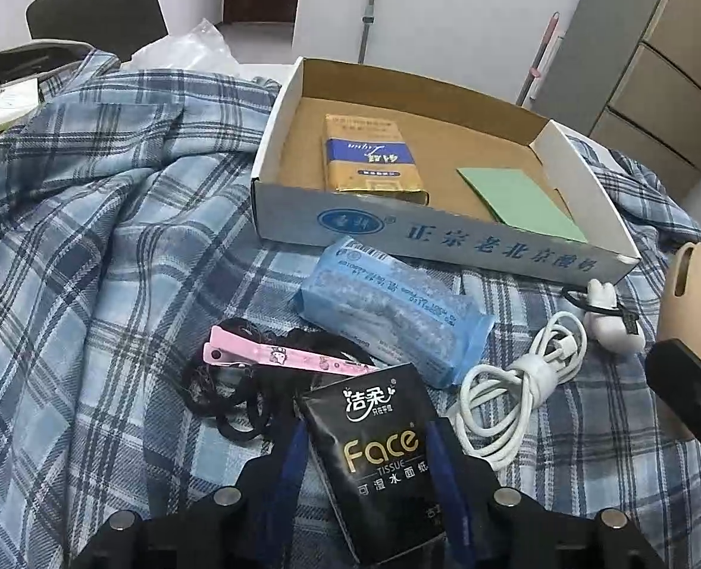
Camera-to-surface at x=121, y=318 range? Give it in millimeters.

152mm

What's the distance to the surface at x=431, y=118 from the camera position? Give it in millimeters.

310mm

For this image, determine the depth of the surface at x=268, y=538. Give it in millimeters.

64mm

